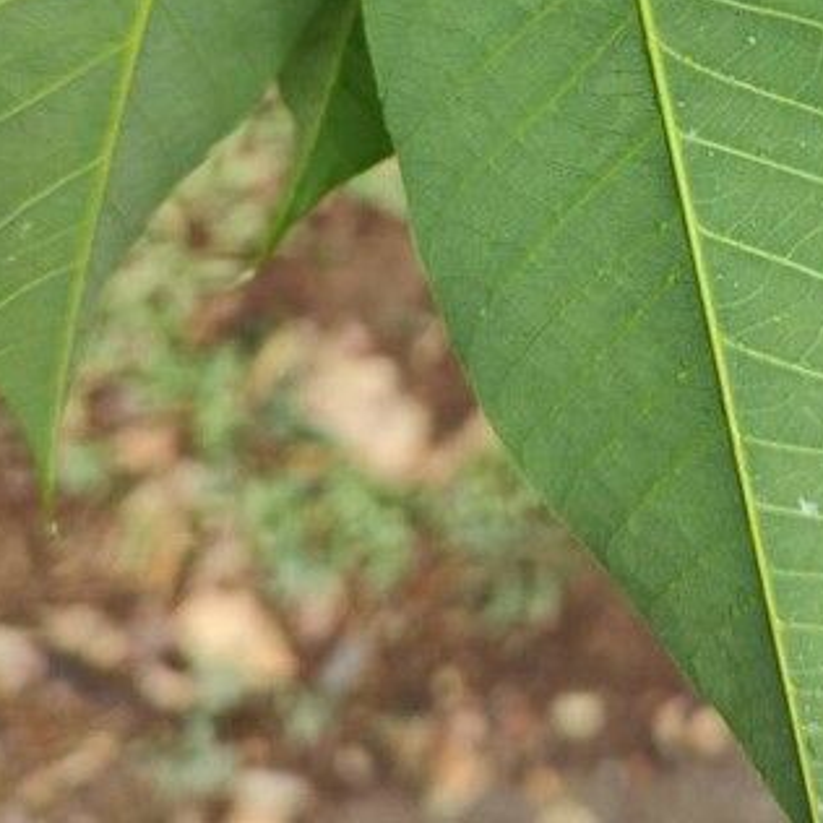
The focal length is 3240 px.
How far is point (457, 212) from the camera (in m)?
0.37
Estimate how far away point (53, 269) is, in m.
0.39
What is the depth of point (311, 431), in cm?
98.3
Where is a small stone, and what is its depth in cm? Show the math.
Location: (235, 639)
Opposite edges: (183, 605), (295, 675)
Size in the image = sqrt((295 - 183)**2 + (675 - 605)**2) = 132 px
Actual size ~ 4.0 cm
Distance = focal length * actual size / size in the image = 3240 * 4.0 / 132 = 98.2 cm
